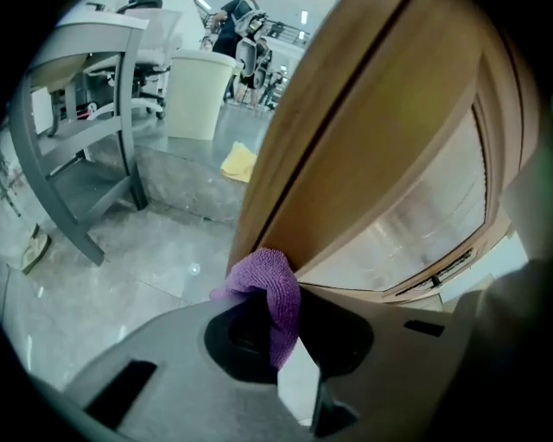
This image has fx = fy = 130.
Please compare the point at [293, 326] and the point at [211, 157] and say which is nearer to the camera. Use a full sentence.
Depth-wise, of the point at [293, 326] and the point at [211, 157], the nearer is the point at [293, 326].
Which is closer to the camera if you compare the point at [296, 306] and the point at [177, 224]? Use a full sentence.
Between the point at [296, 306] and the point at [177, 224], the one more in the foreground is the point at [296, 306].
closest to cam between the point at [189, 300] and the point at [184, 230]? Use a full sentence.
Measured from the camera, the closer of the point at [189, 300] and the point at [184, 230] is the point at [189, 300].
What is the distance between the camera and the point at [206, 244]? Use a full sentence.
The distance from the camera to the point at [206, 244] is 546mm.
